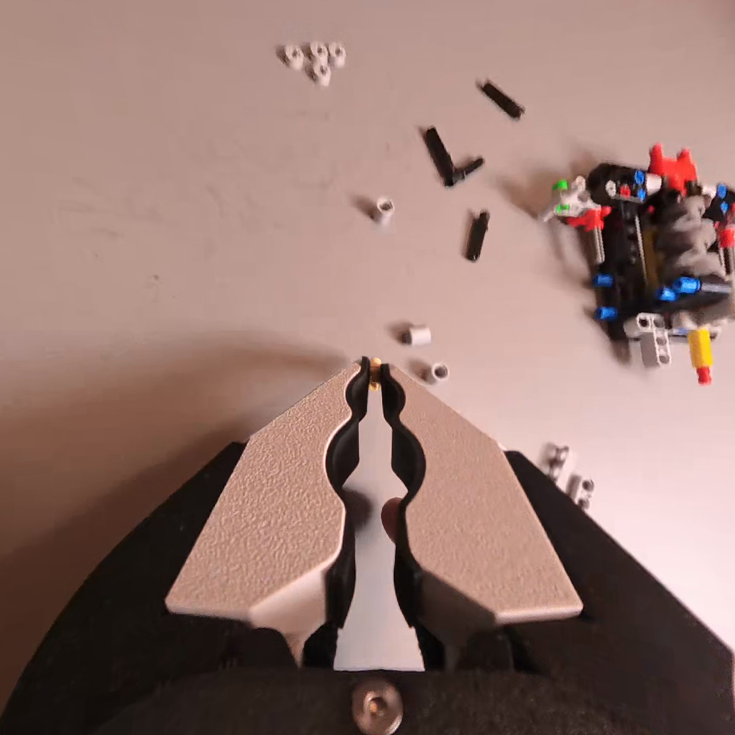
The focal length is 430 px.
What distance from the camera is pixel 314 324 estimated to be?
0.17 m

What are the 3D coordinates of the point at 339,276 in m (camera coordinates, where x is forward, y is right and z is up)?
(0.178, -0.011, 0.035)

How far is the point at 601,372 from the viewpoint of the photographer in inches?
7.63

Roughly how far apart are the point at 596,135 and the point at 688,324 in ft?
0.38

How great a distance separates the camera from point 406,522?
0.247 ft

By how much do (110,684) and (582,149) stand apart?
10.75 inches

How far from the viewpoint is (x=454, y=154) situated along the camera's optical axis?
0.21 meters

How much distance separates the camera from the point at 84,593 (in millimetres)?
64

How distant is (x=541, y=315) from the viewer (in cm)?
19.5

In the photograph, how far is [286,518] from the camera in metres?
0.08

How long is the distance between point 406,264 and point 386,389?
80 millimetres

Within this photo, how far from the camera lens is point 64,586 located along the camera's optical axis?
127 mm

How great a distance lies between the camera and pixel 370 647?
140 mm

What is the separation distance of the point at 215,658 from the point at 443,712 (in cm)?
3.1

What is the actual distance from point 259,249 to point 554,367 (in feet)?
0.44

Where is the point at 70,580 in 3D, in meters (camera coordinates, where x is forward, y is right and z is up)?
(0.128, -0.090, -0.065)

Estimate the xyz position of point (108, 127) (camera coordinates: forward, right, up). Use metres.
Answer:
(0.173, -0.096, 0.088)
